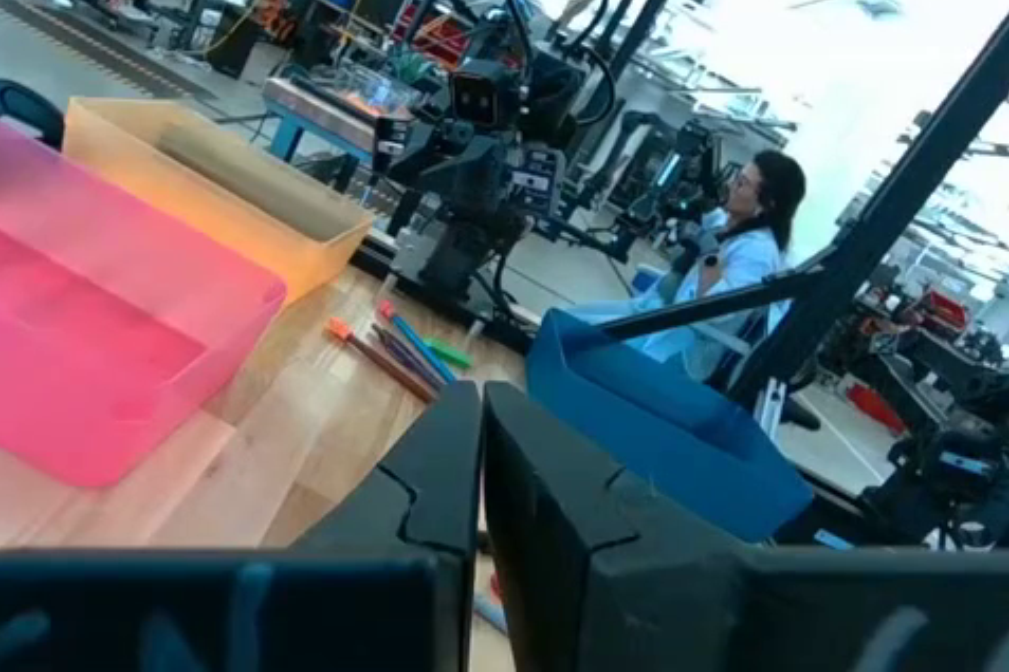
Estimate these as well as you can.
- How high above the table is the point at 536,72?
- 26.4 centimeters
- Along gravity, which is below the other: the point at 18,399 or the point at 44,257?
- The point at 44,257
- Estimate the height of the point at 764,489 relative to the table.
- 5.0 centimeters
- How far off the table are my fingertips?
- 19.1 centimeters
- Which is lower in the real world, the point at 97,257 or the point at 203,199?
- The point at 97,257
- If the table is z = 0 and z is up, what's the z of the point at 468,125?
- 19.4 centimeters
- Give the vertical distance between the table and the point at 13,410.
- 2.5 centimeters
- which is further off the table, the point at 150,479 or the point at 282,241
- The point at 282,241
